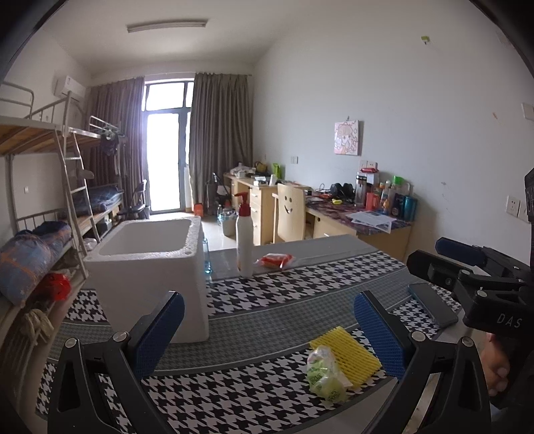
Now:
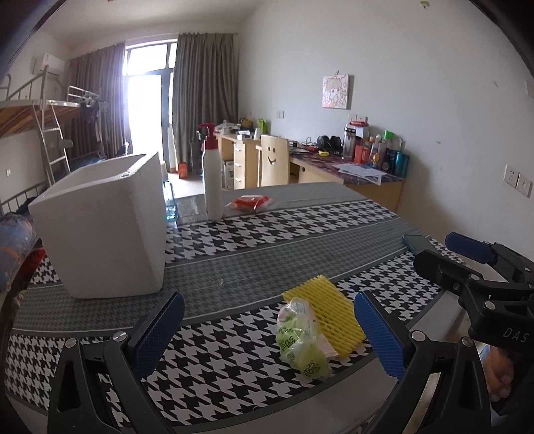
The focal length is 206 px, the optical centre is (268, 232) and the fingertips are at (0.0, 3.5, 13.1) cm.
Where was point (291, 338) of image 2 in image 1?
[319, 375]
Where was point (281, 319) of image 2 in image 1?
[310, 361]
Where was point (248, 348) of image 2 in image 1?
[285, 383]
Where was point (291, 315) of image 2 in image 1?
[318, 358]
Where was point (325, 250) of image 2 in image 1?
[342, 304]
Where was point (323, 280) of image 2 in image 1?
[340, 330]
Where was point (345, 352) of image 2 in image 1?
[358, 383]
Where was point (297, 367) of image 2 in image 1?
[323, 395]
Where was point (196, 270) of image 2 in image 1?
[236, 322]
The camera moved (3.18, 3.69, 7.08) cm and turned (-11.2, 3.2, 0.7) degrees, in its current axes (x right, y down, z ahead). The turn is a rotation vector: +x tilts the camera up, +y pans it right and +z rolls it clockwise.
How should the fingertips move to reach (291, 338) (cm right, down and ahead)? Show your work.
In image 1: (319, 375)
Lens distortion: too large to triangulate
Depth by eye: about 17.4 cm
Right of the camera: about 2.1 cm
Down from the camera: about 9.9 cm
From the fingertips = (right, down, depth) - fingertips = (2.1, 9.9, 17.4) - (0.0, 3.5, 13.1) = (2.1, 6.4, 4.3) cm
Is that point where the fingertips would close? no
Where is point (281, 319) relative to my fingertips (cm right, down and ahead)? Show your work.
In image 1: (310, 361)
Lens distortion: too large to triangulate
Depth by eye: about 20.1 cm
Right of the camera: about 1.3 cm
Down from the camera: about 9.0 cm
From the fingertips = (right, down, depth) - fingertips = (1.3, 9.0, 20.1) - (0.0, 3.5, 13.1) = (1.3, 5.5, 7.0) cm
Is that point where the fingertips would close? no
